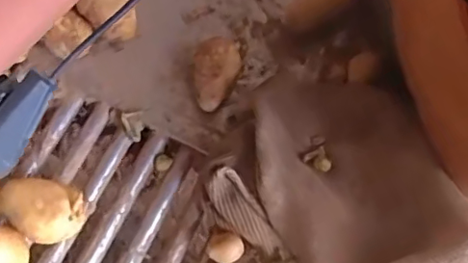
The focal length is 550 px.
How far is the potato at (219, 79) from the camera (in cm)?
54.3
